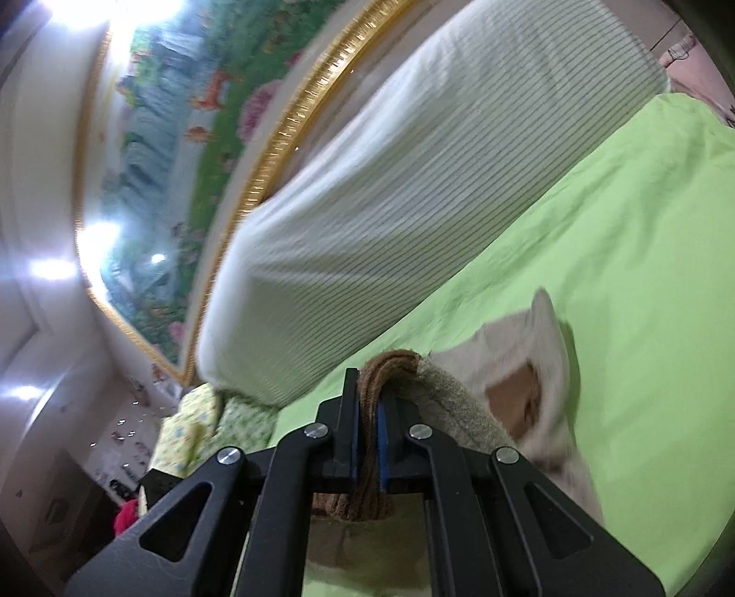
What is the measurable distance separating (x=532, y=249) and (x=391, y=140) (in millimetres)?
241

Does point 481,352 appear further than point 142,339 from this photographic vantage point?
No

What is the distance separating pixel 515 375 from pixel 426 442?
204 mm

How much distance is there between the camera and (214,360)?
730mm

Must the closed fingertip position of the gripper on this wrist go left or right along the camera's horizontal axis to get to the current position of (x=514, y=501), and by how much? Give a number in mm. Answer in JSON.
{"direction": "right", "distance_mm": 33}

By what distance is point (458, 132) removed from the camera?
0.322 metres

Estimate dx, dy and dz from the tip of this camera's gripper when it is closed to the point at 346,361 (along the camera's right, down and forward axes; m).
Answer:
(-0.039, 0.077, 0.455)

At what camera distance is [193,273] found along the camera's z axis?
0.819 metres

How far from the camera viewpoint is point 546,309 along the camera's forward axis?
8.70 inches

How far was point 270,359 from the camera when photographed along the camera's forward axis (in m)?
0.646

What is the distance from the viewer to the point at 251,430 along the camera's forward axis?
76.1 cm

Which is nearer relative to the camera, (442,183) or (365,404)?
(365,404)

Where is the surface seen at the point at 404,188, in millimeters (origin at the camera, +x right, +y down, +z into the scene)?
(55, -163, 367)

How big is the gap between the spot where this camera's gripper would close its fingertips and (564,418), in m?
0.166

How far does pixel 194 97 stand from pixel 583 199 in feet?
2.688

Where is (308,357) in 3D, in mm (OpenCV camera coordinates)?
(-122, 110, 606)

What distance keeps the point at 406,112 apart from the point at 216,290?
52.7 centimetres

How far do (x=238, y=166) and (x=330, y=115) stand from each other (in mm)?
260

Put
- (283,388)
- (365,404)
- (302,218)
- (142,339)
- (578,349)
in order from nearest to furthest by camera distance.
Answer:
1. (365,404)
2. (578,349)
3. (302,218)
4. (283,388)
5. (142,339)

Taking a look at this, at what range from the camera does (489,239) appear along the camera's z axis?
38.2cm

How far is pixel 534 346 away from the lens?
222 mm

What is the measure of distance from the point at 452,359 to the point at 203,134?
73.1cm

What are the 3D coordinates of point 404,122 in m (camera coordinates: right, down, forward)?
(0.056, -0.257, 0.333)

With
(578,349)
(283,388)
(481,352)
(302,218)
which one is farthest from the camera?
(283,388)

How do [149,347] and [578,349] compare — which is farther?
[149,347]

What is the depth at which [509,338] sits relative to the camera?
0.869 feet

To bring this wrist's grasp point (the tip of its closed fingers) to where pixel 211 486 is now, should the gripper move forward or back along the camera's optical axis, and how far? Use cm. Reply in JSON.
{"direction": "back", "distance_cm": 7.7}
